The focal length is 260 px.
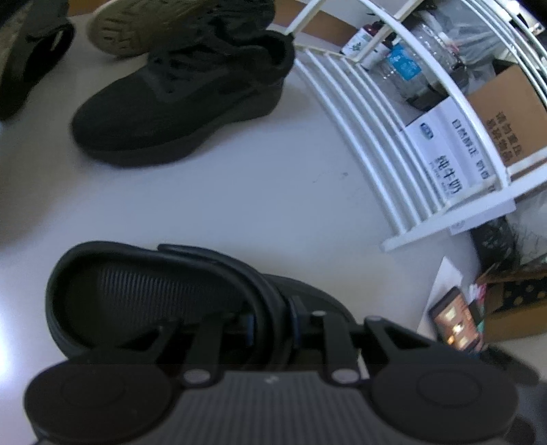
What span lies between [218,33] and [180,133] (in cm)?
14.3

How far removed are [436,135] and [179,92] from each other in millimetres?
531

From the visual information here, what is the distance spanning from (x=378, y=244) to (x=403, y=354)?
0.329 m

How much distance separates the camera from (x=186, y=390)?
5.2 centimetres

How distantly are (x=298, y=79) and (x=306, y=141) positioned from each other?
0.570 ft

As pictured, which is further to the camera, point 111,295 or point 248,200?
point 248,200

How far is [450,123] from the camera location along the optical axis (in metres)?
0.406

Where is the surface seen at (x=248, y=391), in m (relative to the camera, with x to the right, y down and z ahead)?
(-0.006, 0.036, 0.052)

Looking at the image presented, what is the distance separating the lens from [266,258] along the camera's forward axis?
0.274 metres

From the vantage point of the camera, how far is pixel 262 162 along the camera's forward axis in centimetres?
31.3

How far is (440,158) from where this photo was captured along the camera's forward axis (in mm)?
466

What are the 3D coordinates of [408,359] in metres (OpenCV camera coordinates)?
(0.041, 0.036, 0.062)

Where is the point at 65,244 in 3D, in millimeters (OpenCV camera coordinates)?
(-196, 4, 179)

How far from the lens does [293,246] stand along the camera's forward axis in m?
0.295

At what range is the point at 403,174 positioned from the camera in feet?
1.520

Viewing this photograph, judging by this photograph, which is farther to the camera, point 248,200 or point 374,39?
point 374,39

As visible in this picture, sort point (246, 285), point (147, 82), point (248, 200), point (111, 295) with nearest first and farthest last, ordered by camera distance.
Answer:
point (246, 285), point (111, 295), point (147, 82), point (248, 200)

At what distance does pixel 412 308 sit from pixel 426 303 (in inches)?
2.09

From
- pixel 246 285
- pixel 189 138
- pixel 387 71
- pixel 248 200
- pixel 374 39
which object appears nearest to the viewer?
pixel 246 285

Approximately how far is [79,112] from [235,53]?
17.1 cm

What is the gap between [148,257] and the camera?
14.6cm

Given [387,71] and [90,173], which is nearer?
[90,173]

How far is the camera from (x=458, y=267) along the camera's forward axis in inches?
20.04
